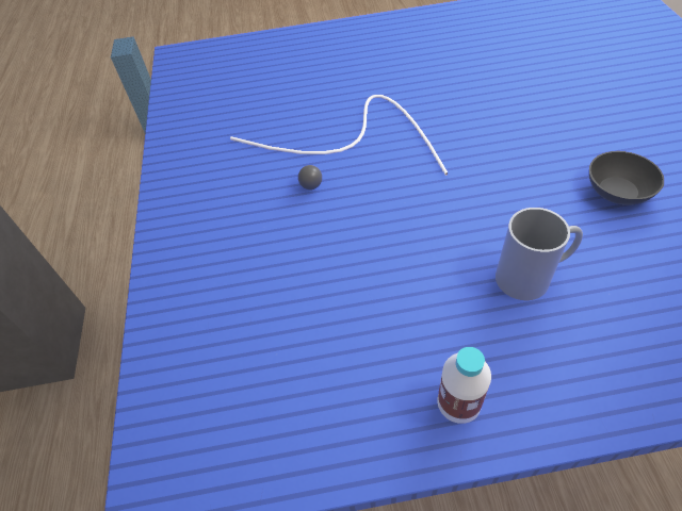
**Estimate the camera's range to the bottle located at [464, 385]. No need to be exact. Spell it out.**
Fifty-nine centimetres.

**how far past the mug located at [529, 264] is the bowl located at [626, 177], depth-wise
No need to be exact. Spell it out.**
Nineteen centimetres.

**Work out which of the spot at [614, 63] and the spot at [148, 77] is closer to the camera.**
The spot at [614, 63].

**In terms of depth, which comes first from the camera: the spot at [555, 46] or the spot at [445, 170]?**
The spot at [445, 170].

